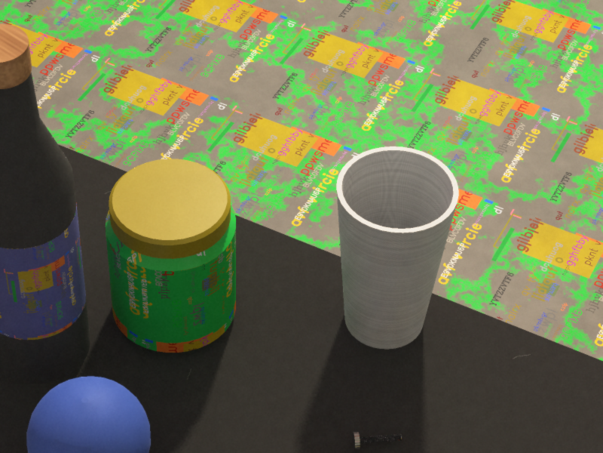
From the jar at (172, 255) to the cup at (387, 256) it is 12 centimetres.
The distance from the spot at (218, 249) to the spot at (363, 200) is 9 centimetres.
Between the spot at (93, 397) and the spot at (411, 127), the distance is 145 centimetres.
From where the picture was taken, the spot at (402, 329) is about 94 centimetres away.
